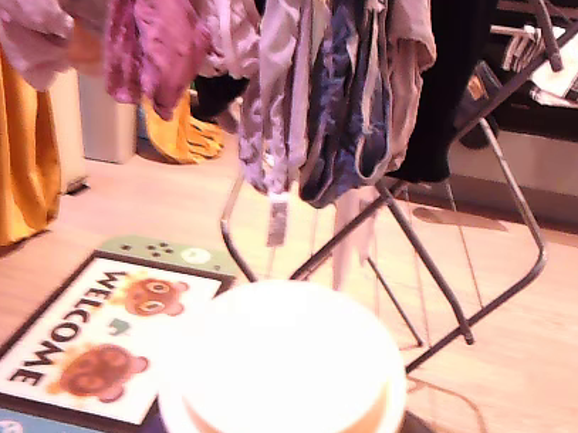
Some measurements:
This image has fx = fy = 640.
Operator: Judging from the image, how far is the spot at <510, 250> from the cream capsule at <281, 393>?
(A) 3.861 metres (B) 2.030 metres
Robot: B
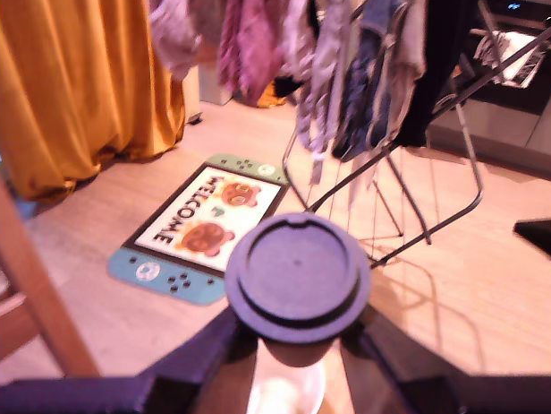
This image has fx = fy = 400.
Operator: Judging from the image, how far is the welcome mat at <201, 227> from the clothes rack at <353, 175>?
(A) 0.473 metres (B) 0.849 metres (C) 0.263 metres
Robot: B
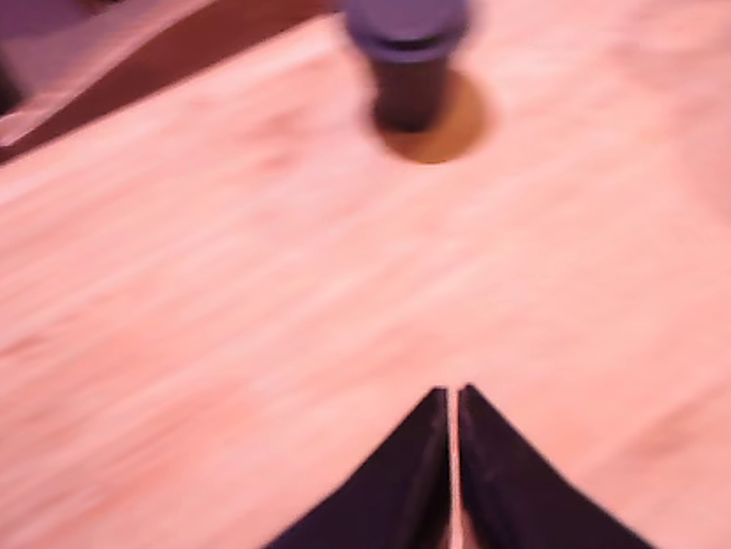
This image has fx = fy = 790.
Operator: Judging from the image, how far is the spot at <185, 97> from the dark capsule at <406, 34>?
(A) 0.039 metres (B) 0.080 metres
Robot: B
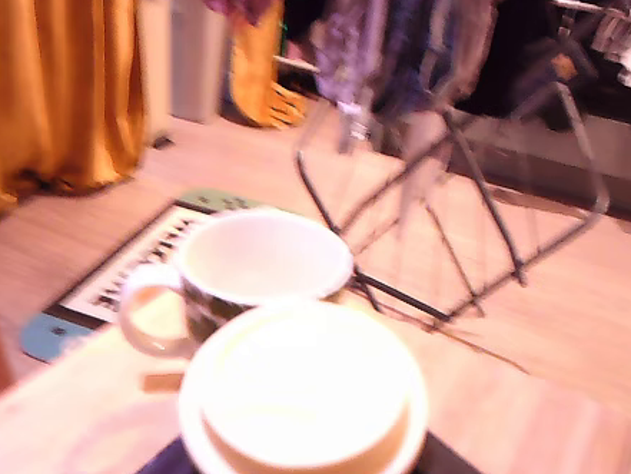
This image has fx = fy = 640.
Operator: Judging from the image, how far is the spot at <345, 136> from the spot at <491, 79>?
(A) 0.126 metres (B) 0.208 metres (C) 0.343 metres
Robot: B
